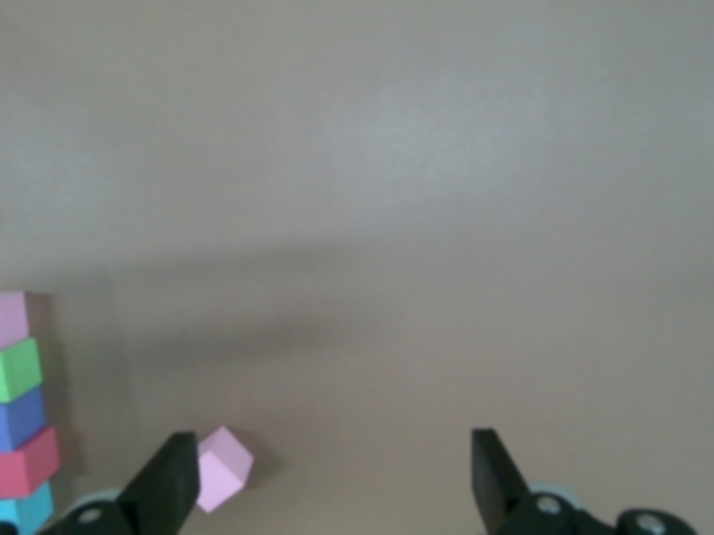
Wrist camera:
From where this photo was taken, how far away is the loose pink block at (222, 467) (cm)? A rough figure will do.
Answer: 55 centimeters
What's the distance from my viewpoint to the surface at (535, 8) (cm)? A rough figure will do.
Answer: 53 centimeters
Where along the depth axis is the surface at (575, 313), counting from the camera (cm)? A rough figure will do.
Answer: 59 centimeters
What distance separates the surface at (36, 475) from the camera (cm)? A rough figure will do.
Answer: 57 centimeters
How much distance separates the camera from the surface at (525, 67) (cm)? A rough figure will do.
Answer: 54 centimeters
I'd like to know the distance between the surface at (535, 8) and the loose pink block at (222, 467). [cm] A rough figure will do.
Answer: 65 centimeters
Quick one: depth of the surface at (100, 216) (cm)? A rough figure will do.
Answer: 57 centimeters
